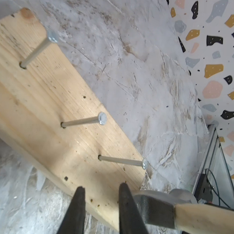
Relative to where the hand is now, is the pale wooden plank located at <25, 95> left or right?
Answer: Left
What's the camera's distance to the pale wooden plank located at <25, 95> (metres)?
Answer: 0.112 metres
